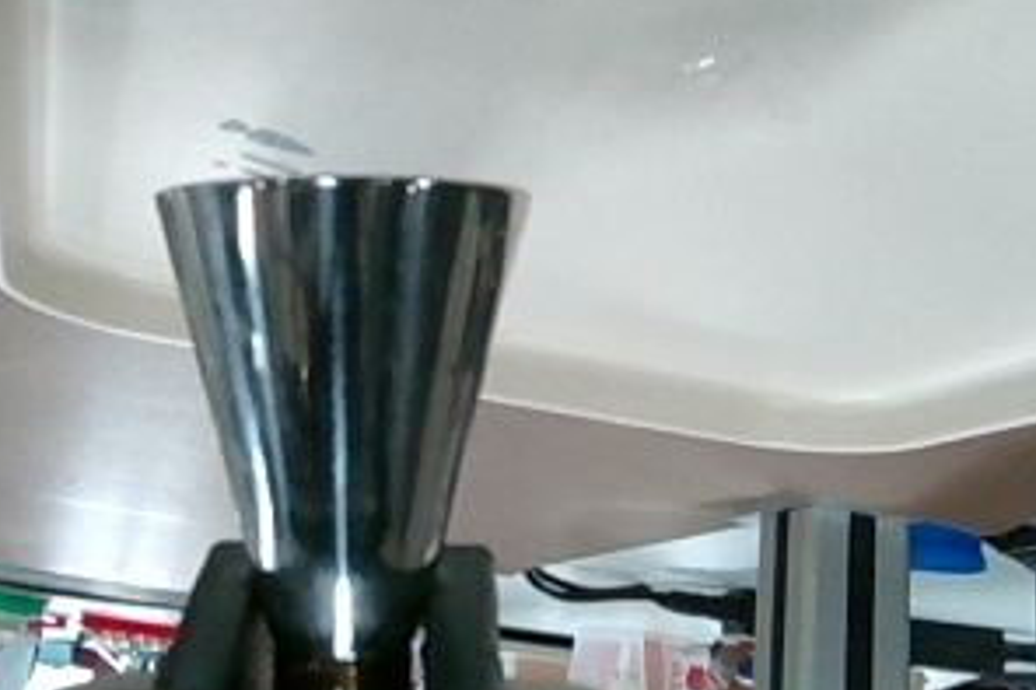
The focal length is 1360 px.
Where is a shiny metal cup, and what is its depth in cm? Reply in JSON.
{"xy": [337, 295], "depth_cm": 13.0}
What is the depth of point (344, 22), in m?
0.186
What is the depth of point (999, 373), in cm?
29.8
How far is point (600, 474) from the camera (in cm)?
49.9
